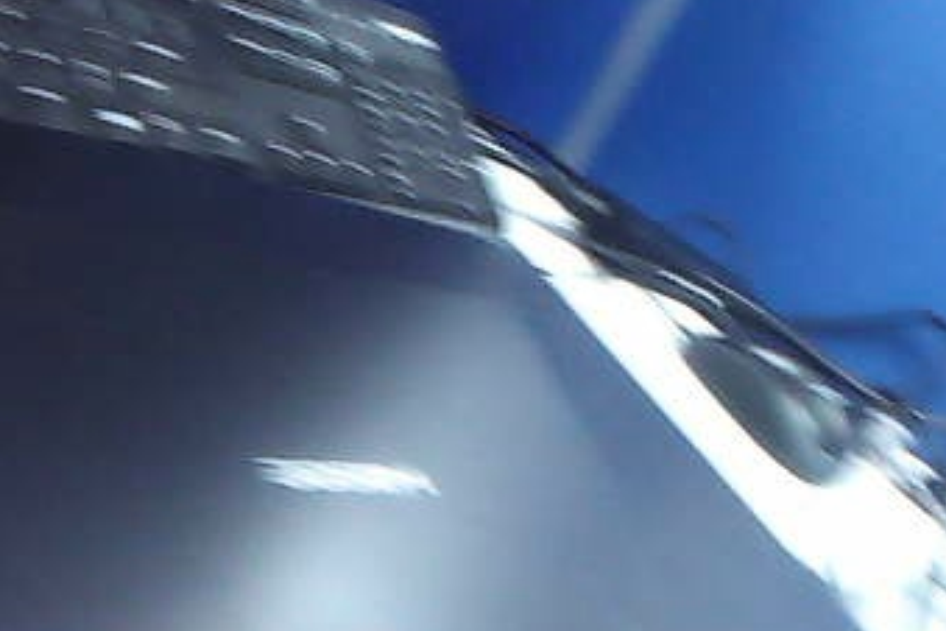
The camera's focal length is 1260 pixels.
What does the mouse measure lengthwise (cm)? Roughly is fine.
From one end to the other, the mouse is roughly 9 cm.
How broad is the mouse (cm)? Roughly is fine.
Edge to edge, the mouse spans 4 cm.
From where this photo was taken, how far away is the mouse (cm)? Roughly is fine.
In camera coordinates, the mouse has a depth of 57 cm.
